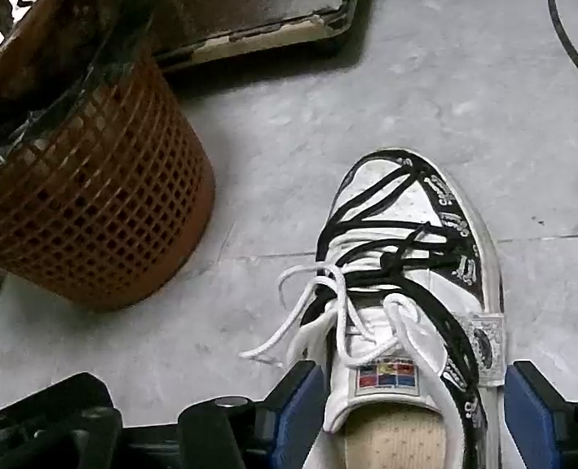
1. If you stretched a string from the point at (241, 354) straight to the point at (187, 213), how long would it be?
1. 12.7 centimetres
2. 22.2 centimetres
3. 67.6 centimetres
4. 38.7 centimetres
1
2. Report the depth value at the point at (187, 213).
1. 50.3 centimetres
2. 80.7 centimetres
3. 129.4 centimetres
1
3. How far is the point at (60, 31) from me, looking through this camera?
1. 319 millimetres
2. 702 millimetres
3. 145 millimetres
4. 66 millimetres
1
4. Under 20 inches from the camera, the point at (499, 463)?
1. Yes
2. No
1
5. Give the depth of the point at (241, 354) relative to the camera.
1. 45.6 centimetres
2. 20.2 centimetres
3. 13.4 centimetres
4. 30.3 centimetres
1
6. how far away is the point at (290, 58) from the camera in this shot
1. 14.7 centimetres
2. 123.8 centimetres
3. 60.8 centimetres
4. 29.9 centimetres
3
